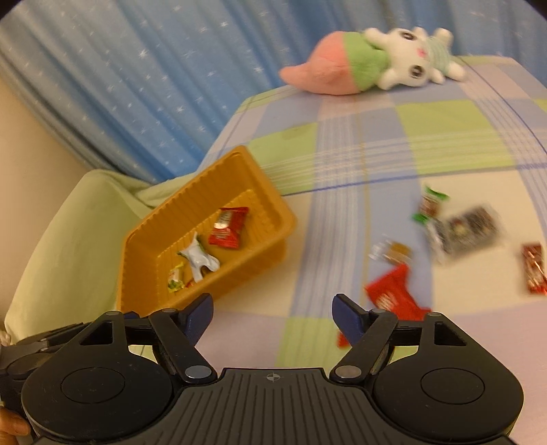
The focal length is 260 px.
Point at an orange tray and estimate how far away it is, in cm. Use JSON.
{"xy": [234, 181], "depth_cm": 40.2}
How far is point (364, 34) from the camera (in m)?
0.342
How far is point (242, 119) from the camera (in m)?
0.603
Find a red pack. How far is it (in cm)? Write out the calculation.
Location: (226, 229)
Edges: (222, 246), (232, 208)
Size in pixels = √((232 - 222)² + (246 - 208)²) = 39 px
Actual size ≈ 5.6 cm
Depth = focal length · actual size / size in pixels = 260 · 5.6 / 39 = 37.3 cm
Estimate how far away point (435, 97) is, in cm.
33.3
